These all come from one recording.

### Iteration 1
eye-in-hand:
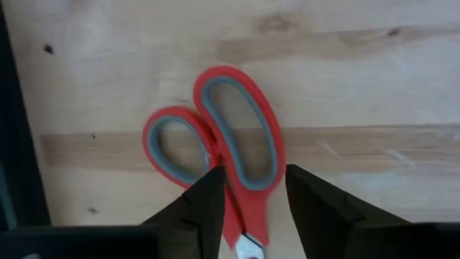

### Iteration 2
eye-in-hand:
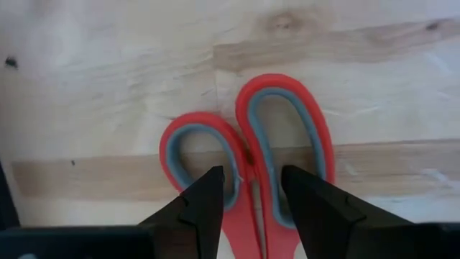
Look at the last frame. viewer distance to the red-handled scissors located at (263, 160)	3.5 inches
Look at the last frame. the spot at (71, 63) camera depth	3.7 inches
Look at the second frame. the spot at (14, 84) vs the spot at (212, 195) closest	The spot at (212, 195)
